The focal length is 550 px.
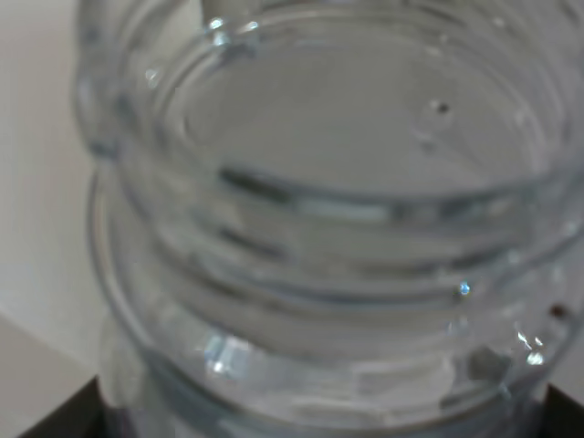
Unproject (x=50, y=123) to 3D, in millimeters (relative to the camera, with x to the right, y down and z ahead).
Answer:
(-110, -44, 254)

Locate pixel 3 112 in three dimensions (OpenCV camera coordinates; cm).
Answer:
(-12.7, -4.7, 24.5)

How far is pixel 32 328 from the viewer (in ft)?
0.780

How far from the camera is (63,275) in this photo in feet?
0.811

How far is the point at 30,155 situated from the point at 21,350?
0.277 feet

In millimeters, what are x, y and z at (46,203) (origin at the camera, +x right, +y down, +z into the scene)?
(-109, -7, 249)

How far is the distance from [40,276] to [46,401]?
0.172 ft

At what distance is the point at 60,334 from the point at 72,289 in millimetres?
20

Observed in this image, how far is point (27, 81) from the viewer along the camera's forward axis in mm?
251

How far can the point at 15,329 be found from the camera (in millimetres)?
235

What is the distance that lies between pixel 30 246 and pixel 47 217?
15 millimetres

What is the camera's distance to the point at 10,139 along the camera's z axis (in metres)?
0.246

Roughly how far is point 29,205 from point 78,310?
0.051 meters

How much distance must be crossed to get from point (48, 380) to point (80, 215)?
0.237 ft

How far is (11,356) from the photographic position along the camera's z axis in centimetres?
23.3

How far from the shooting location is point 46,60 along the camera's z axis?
0.841ft

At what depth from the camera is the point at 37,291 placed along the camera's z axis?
241 mm

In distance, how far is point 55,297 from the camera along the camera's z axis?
0.245 m
